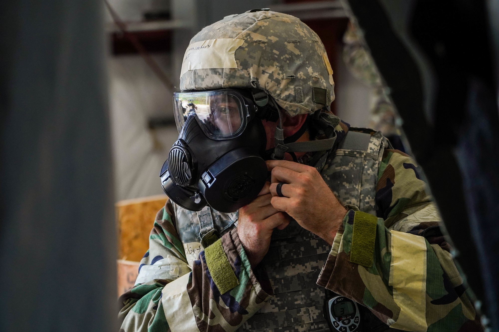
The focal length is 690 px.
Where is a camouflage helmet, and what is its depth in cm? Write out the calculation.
Pixel: (262, 60)
Edges: (189, 47), (331, 74)
Size in the image = sqrt((331 - 189)^2 + (74 - 47)^2) = 145 px
True size ≈ 23.7 cm
Distance from the camera = focal length * true size / size in the image = 690 * 23.7 / 145 = 112.8 cm
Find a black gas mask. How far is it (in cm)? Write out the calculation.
Pixel: (223, 148)
Edges: (169, 196), (274, 102)
Size in the image = sqrt((274 - 169)^2 + (196 - 102)^2) = 141 px
True size ≈ 22.6 cm
Distance from the camera = focal length * true size / size in the image = 690 * 22.6 / 141 = 110.6 cm
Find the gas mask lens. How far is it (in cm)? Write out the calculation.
Pixel: (212, 112)
Edges: (173, 103), (245, 120)
Size in the image = sqrt((245 - 173)^2 + (120 - 103)^2) = 74 px
True size ≈ 11.9 cm
Distance from the camera = focal length * true size / size in the image = 690 * 11.9 / 74 = 111.0 cm
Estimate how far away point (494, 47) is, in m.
0.661
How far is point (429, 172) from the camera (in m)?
0.691
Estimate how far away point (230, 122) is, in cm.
111.1
